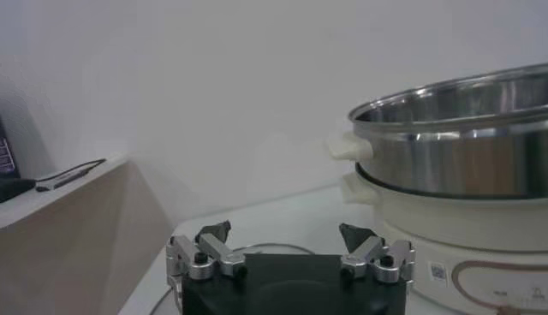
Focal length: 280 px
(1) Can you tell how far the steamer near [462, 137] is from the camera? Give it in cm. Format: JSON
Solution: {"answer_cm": 23.6}
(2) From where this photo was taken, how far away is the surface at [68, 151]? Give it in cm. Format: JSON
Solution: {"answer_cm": 71.0}
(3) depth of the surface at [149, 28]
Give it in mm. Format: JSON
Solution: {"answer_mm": 635}
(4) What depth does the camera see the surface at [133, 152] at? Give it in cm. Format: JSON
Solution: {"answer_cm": 70.8}
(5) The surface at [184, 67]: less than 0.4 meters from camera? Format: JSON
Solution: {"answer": false}
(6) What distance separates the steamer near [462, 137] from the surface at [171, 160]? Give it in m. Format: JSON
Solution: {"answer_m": 0.636}
